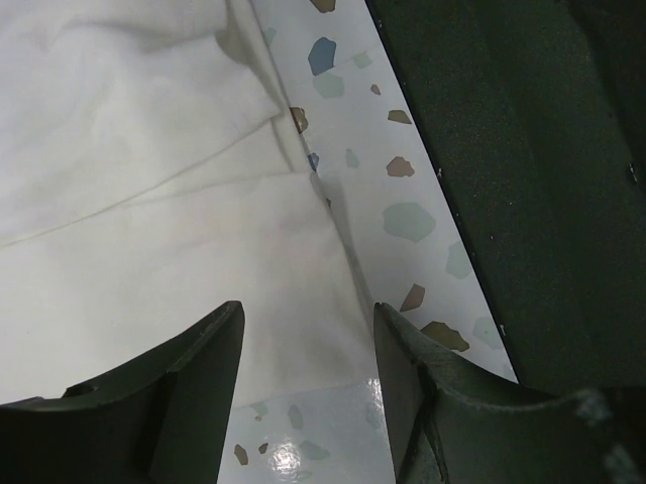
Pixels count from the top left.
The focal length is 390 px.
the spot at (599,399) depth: 34mm
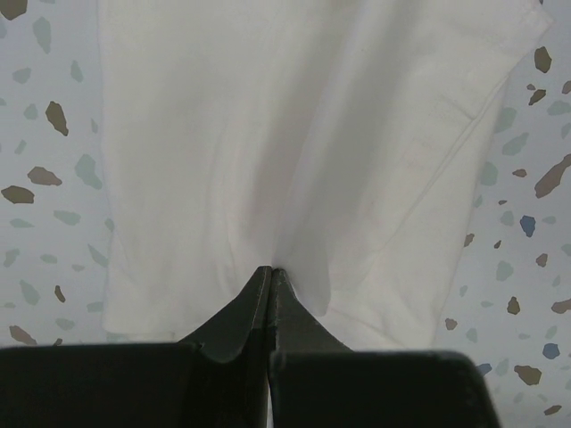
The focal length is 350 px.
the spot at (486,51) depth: 180mm
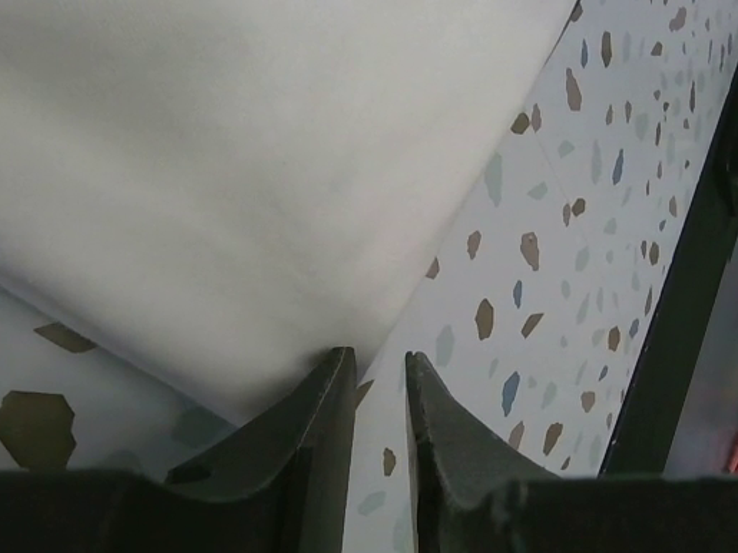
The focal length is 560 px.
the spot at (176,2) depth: 110mm
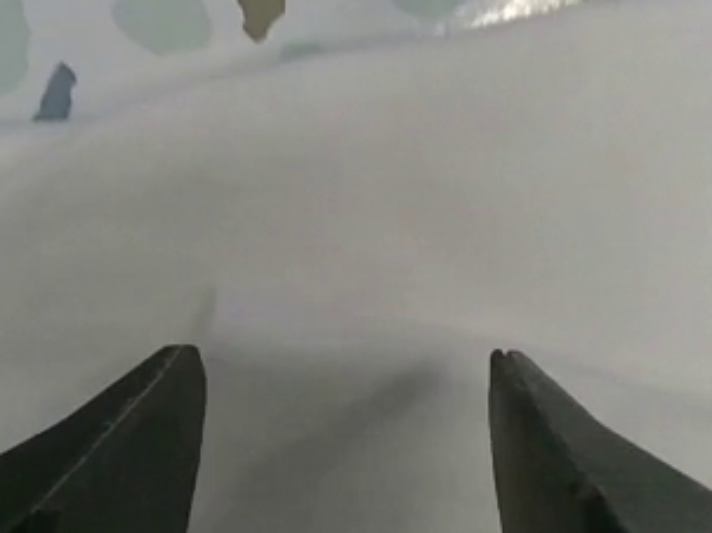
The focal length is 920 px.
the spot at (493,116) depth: 184mm
